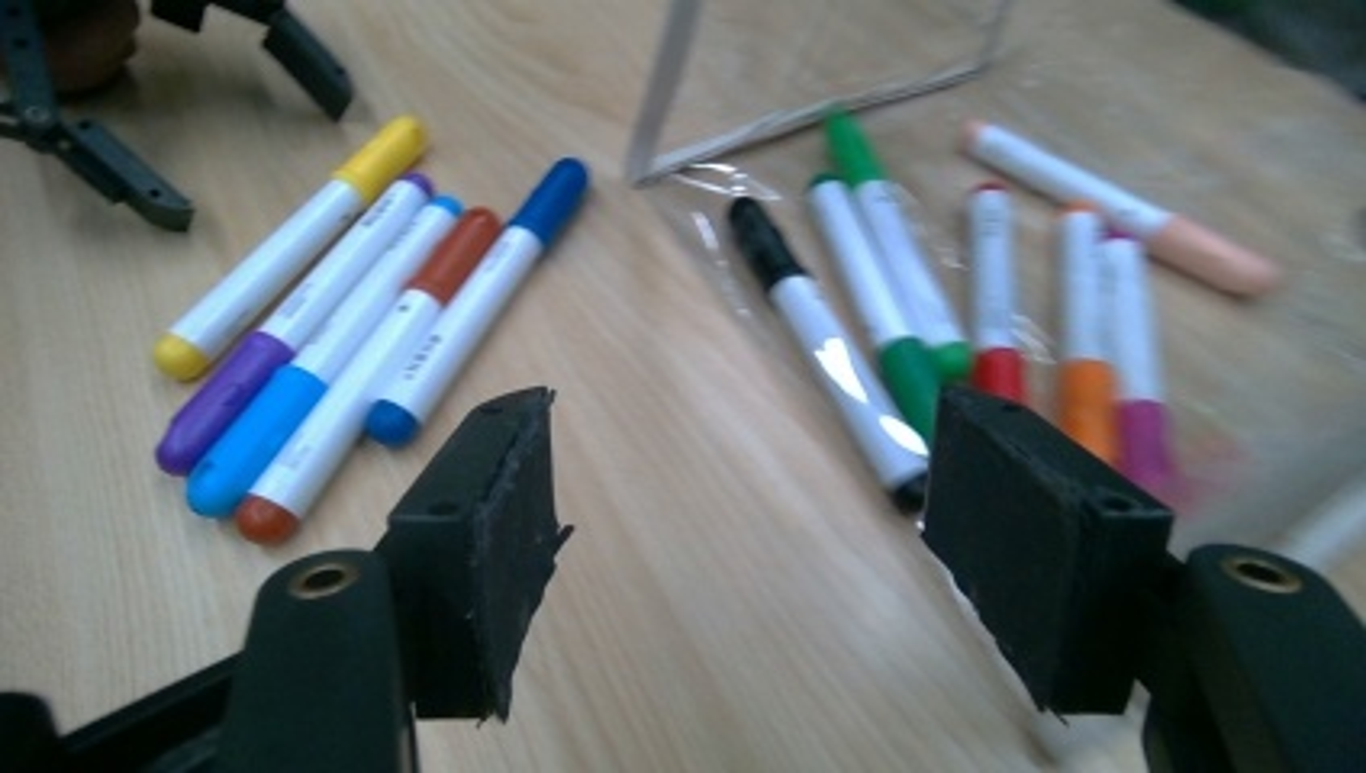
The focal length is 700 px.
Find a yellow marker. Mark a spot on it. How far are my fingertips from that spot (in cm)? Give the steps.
Where the fingertips would meet: at (736, 440), depth ≈ 11.2 cm
Yellow marker: at (201, 333), depth ≈ 21.7 cm
Forward = object depth - fingertip depth = 21.7 - 11.2 = 10.5 cm
Right of the fingertips ≈ -15.9 cm
Down from the fingertips ≈ -2.6 cm
Straight-line distance = √(forward² + right² + down²) = √(10.5² + (-15.9)² + (-2.6)²) = 19.2 cm
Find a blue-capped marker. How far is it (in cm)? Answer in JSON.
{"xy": [410, 394], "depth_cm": 20.9}
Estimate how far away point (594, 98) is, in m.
0.32
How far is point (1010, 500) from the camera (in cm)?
8.1
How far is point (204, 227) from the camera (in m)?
0.26
